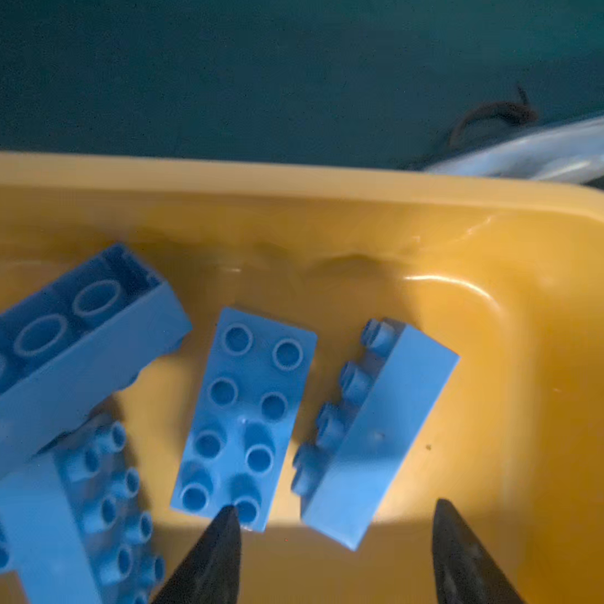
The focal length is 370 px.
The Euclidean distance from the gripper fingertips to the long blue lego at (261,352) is 4.9 cm.
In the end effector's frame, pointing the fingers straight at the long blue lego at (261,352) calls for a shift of 2.2 cm to the left and 2.1 cm up.
